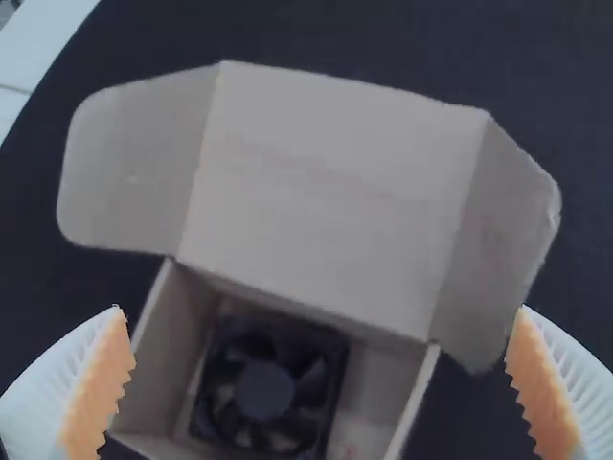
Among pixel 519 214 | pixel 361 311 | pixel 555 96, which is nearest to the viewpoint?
pixel 519 214

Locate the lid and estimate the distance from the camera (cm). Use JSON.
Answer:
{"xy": [326, 201], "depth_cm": 28.3}

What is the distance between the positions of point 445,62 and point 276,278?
0.273 m

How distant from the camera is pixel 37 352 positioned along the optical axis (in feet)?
1.407

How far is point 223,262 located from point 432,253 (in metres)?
0.121

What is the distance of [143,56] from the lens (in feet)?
1.755

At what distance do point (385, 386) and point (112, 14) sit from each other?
0.560m

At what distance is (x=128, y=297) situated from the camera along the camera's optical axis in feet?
1.398

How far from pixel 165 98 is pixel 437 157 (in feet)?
0.501

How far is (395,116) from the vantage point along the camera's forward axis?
26.5 cm

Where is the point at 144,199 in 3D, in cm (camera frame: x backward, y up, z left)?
(-29.2, 2.4, 9.8)

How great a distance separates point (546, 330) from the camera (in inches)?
4.50

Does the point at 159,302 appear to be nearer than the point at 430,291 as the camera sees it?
No

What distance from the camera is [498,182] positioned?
22.7 cm

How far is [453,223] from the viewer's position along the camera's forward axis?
0.263 meters

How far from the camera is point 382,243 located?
276 mm

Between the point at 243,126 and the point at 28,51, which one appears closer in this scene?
the point at 243,126

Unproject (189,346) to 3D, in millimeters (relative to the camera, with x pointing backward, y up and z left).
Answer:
(-370, -76, 91)
